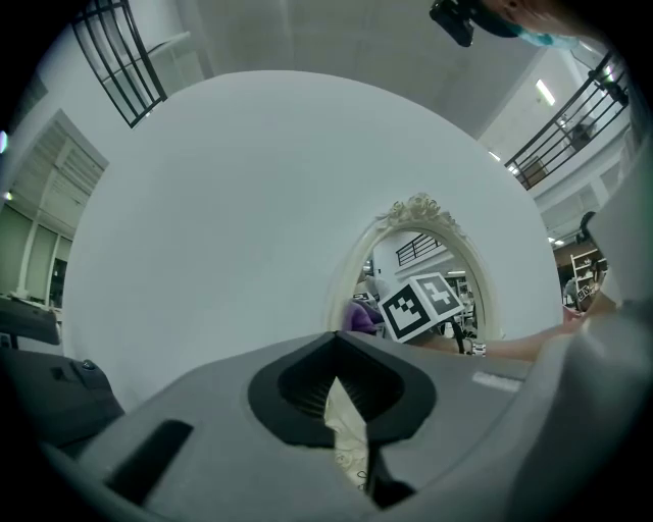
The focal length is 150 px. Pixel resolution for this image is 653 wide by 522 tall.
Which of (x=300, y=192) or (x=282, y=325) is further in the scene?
(x=300, y=192)

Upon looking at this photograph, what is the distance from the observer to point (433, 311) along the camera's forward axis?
0.147 metres

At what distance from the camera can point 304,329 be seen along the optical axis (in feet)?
0.960

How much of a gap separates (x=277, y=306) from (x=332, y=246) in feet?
0.573

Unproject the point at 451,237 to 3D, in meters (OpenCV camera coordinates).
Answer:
(0.368, -0.064, 0.393)

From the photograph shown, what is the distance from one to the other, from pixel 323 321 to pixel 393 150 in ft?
1.991

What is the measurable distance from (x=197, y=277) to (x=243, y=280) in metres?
0.116

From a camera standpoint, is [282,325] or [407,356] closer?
[407,356]

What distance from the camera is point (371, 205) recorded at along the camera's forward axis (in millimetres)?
382

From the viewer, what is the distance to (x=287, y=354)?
7.5cm

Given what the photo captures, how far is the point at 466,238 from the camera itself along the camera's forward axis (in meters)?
0.383

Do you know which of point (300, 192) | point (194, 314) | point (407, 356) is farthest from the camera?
point (300, 192)

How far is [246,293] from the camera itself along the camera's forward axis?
0.969 ft

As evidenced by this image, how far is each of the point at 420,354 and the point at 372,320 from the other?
0.238 meters

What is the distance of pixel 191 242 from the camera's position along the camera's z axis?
300mm

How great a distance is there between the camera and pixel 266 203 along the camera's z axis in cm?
35.2

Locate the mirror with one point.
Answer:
[418,216]

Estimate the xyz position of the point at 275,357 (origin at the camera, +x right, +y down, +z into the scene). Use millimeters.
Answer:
(-28, 52, 71)
